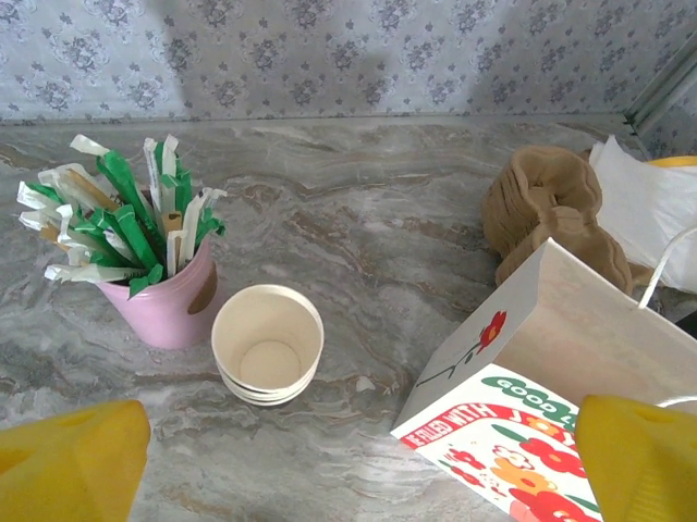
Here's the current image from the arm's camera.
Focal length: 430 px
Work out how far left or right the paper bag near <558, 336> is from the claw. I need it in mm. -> Centering the tool tip on the paper bag near <558, 336> calls for a sideways translation of 164 mm right.
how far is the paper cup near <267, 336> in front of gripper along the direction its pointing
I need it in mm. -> The along-axis distance from the fingertips to the paper cup near <267, 336> works out to 286 mm.
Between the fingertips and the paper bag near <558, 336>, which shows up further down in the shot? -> In the shot, the fingertips appear further down.
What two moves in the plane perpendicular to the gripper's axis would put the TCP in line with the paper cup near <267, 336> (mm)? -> The alignment correction needed for the paper cup near <267, 336> in the gripper frame is 92 mm left and 182 mm down.
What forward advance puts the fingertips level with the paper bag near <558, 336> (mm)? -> The paper bag near <558, 336> lies ahead of the gripper tips, along the gripper axis, by 222 mm.
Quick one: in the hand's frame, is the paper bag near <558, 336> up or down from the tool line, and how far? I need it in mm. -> The up/down move of the end effector in its own frame that lines it up with the paper bag near <558, 336> is 134 mm down.
